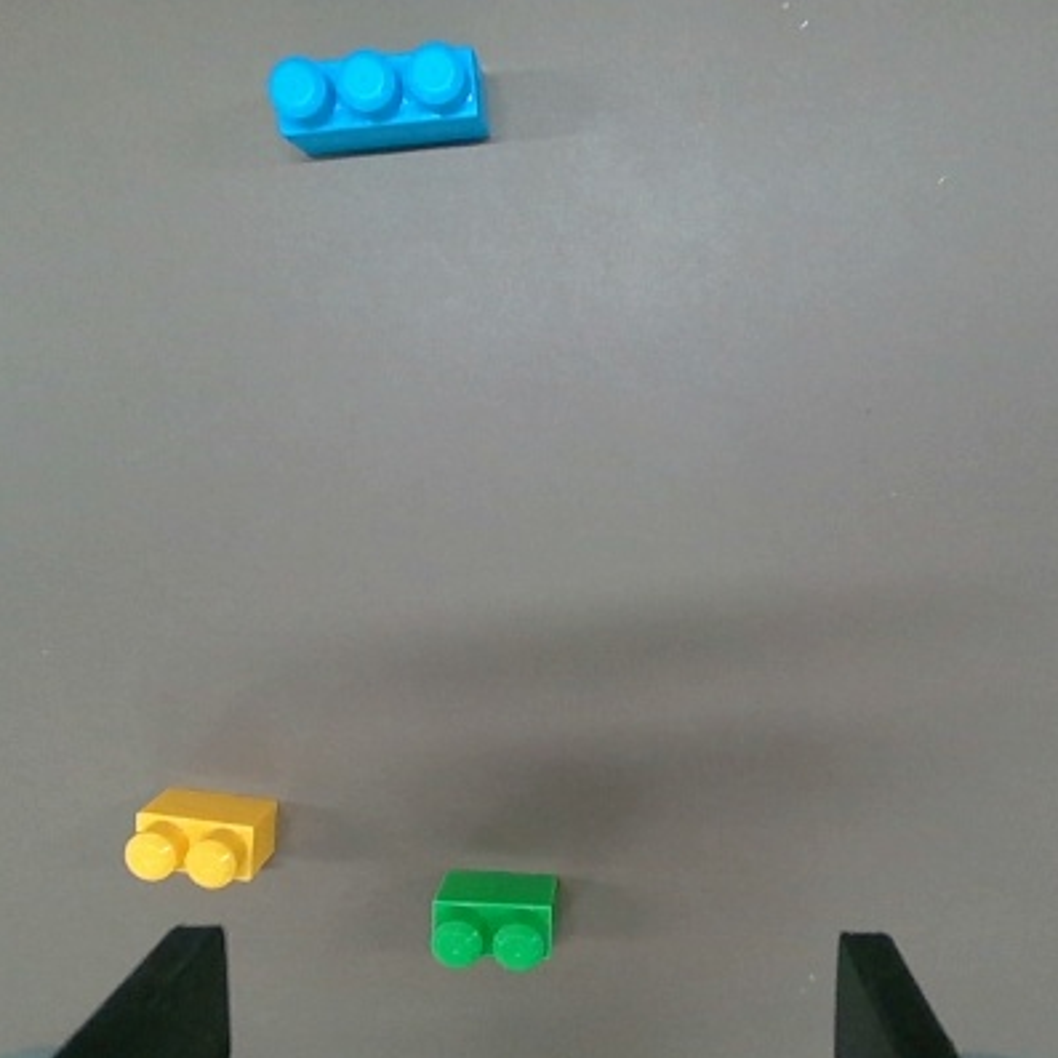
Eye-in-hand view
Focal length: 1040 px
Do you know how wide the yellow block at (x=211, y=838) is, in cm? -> 7.3 cm
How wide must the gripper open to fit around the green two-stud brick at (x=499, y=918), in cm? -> 6.5 cm
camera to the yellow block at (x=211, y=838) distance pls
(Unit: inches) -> 20.9 in
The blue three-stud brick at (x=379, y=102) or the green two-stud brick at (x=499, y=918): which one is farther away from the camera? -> the green two-stud brick
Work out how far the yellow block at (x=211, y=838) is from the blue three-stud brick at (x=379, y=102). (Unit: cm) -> 37.1 cm
